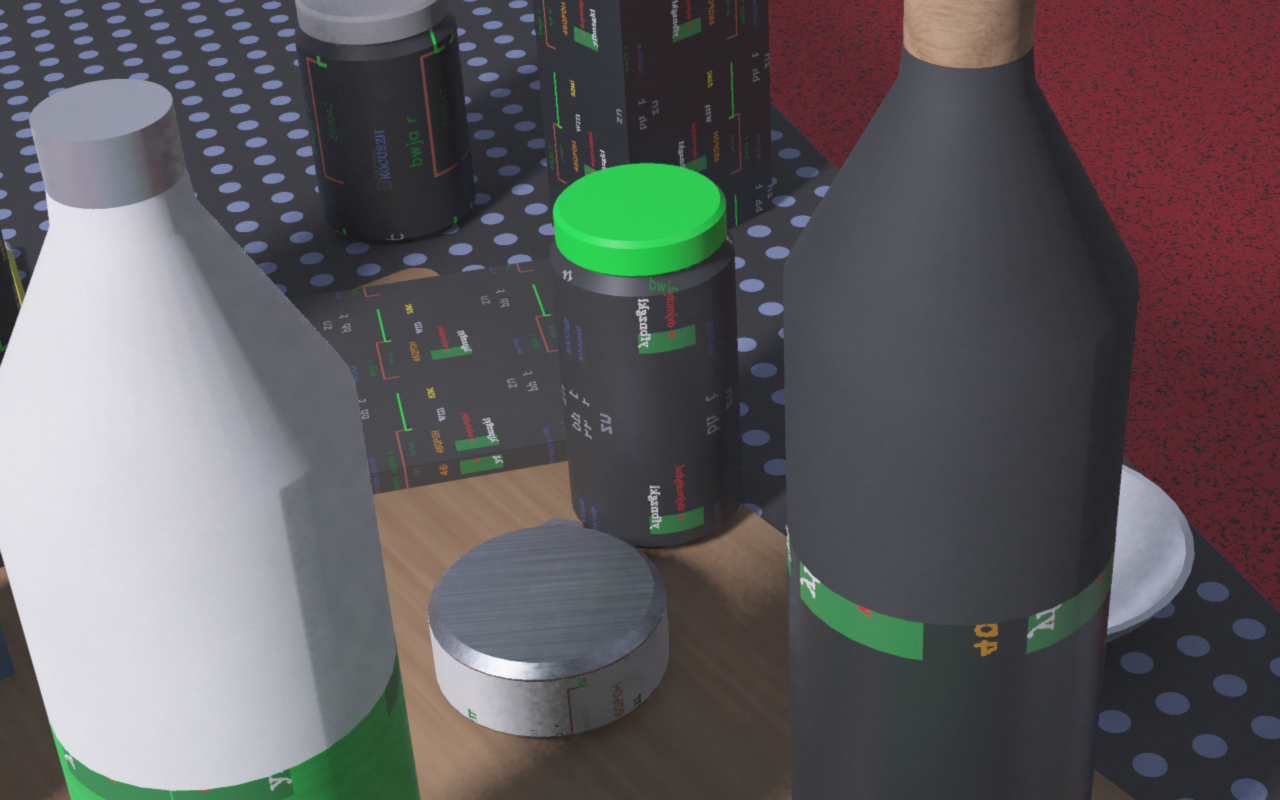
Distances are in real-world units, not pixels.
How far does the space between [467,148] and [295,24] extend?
28.6 centimetres

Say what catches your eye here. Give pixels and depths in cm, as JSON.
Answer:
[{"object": "can", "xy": [549, 631], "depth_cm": 71.5}]

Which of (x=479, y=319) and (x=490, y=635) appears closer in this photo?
(x=490, y=635)

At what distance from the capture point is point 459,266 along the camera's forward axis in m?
1.003

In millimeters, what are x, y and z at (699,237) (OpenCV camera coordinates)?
(21, -58, 735)

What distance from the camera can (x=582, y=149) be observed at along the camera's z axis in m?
0.981

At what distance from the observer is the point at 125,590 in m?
0.454

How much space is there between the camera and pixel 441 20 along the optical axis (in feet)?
3.234

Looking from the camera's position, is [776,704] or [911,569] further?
[776,704]

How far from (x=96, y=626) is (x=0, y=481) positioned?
1.52 inches

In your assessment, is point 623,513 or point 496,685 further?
point 623,513

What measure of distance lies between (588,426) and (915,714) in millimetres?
264

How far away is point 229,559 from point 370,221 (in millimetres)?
572

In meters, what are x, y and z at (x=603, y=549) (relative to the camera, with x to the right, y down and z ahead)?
(-0.013, 0.054, 0.751)

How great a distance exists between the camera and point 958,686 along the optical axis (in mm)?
534

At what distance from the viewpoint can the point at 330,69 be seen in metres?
0.971

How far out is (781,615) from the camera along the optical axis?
76.9 cm

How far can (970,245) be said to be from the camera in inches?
18.75
